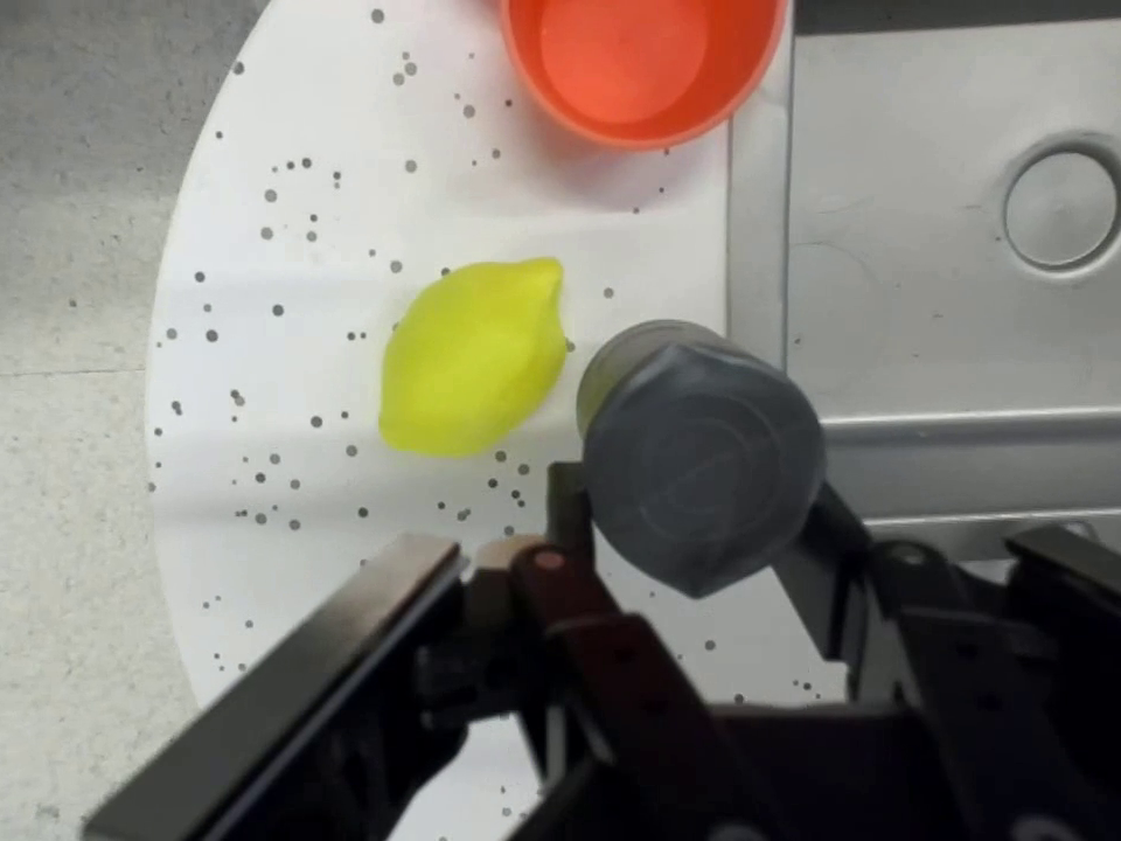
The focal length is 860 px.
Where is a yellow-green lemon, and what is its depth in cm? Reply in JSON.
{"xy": [474, 356], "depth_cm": 20.0}
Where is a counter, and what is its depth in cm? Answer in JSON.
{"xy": [326, 304], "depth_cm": 23.0}
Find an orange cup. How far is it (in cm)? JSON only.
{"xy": [632, 57], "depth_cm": 21.2}
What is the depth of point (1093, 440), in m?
0.278
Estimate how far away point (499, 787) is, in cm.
27.0
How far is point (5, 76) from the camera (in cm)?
75.2
